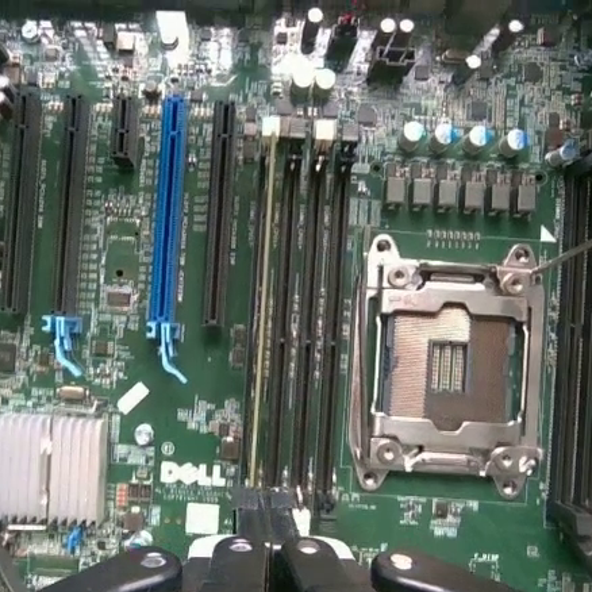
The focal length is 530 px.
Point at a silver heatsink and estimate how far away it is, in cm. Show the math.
Pixel: (47, 476)
Edges: (46, 521), (52, 415)
Apparent size = sqrt((52 - 46)^2 + (521 - 415)^2) = 106 px
Physical size: about 4.3 cm
Distance from the camera = focal length * physical size / apparent size = 530 * 4.3 / 106 = 21.5 cm
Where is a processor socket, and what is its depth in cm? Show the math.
Pixel: (448, 334)
Edges: (444, 471), (450, 262)
Apparent size = sqrt((450 - 444)^2 + (471 - 262)^2) = 209 px
Physical size: about 8.3 cm
Distance from the camera = focal length * physical size / apparent size = 530 * 8.3 / 209 = 21.0 cm
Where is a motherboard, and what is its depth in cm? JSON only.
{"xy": [310, 266], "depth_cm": 21.6}
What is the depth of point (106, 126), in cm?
22.2
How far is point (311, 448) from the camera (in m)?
0.213
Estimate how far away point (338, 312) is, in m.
0.215
